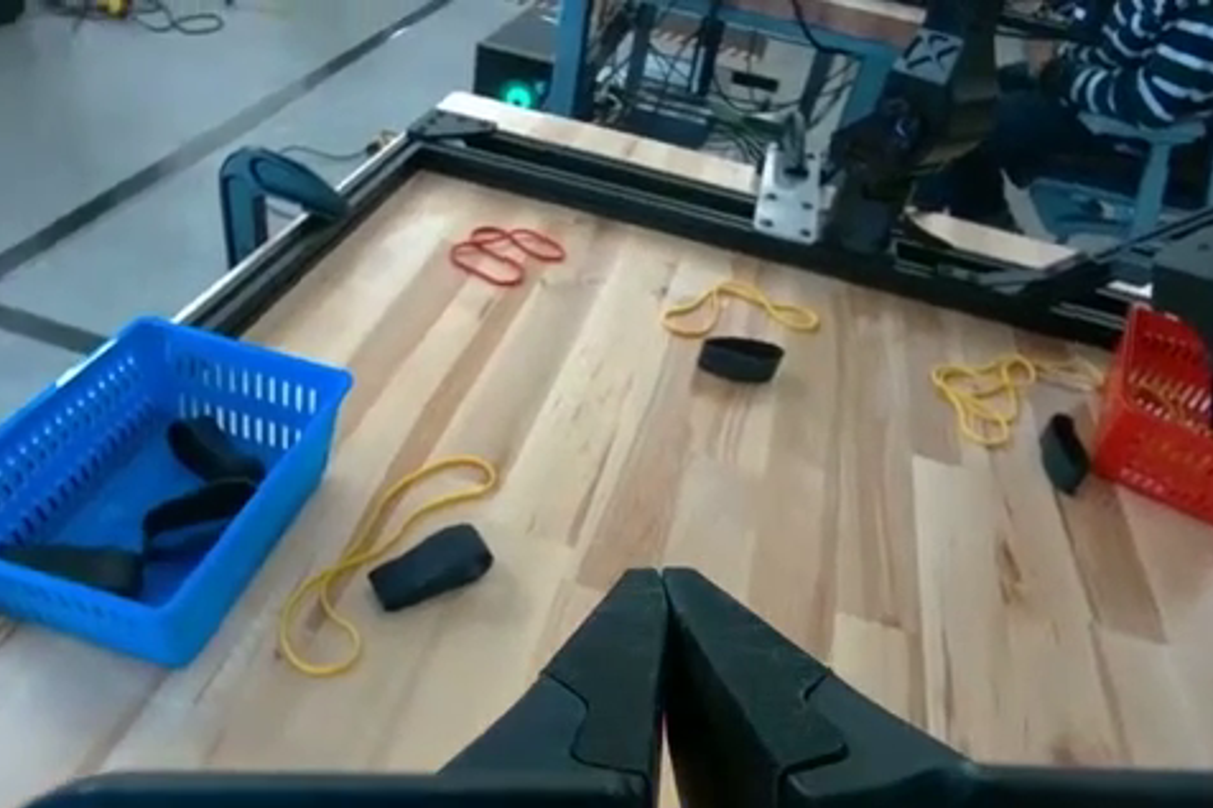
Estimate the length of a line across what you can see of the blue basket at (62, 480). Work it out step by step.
Physical size ~ 15.0 cm
Edges: (22, 618), (221, 337)
Apparent size = sqrt((221 - 22)**2 + (618 - 337)**2) = 344 px
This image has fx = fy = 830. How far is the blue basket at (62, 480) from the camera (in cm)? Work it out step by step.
Depth = focal length * physical size / apparent size = 830 * 15.0 / 344 = 36.2 cm
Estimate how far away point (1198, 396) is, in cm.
59.0
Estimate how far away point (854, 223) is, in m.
0.64
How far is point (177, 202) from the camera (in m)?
2.27
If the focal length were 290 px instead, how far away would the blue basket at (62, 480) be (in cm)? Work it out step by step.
Depth = focal length * physical size / apparent size = 290 * 15.0 / 344 = 12.6 cm
